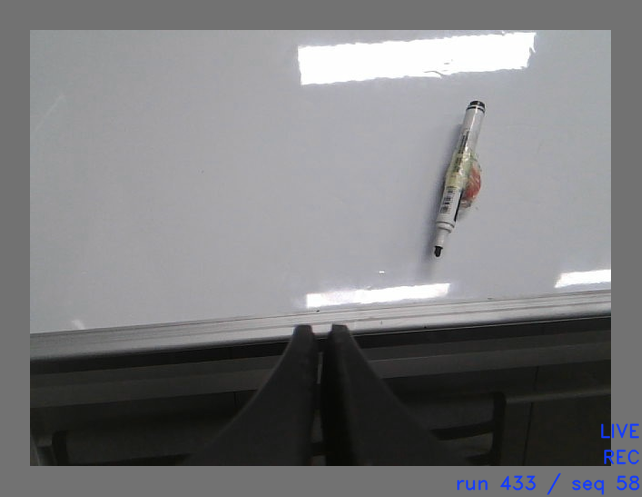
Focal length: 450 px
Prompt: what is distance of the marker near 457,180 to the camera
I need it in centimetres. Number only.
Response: 35.1

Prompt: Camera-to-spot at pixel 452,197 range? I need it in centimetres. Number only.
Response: 34.8

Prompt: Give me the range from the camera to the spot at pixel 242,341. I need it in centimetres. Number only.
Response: 33.0

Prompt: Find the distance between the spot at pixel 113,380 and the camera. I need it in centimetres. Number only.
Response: 34.2

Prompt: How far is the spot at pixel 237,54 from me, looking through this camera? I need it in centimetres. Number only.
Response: 39.2

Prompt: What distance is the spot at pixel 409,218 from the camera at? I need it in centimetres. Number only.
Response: 36.6

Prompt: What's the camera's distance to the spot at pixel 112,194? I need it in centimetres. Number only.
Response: 35.2

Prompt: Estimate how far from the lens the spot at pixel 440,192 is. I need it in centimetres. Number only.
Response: 37.3

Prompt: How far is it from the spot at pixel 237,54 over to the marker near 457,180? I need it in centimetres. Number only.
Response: 21.6

